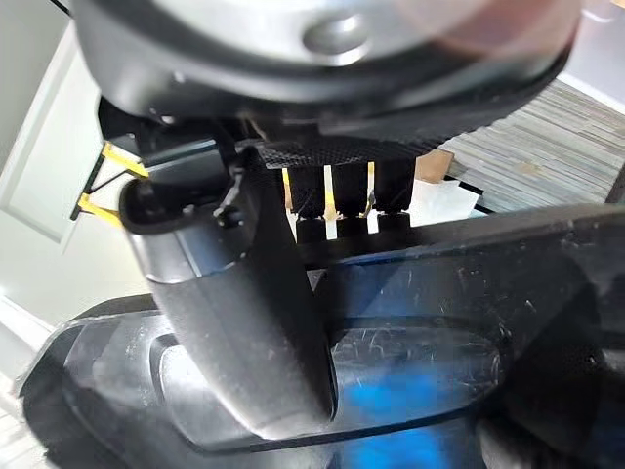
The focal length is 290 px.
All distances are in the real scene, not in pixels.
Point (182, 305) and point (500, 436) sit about 131 millimetres from each other.
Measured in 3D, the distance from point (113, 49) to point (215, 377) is 72 millimetres.
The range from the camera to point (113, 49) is 43 millimetres.
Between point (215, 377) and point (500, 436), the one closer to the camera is point (215, 377).
